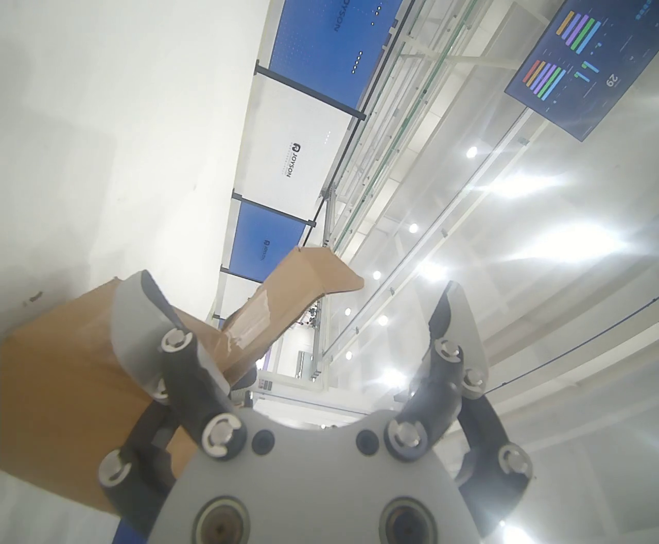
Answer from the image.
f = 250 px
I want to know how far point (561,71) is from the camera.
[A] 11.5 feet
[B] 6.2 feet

[B] 6.2 feet

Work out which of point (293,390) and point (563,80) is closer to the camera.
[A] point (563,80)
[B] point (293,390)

[A] point (563,80)

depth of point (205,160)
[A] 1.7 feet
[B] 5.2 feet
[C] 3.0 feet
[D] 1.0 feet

[D] 1.0 feet

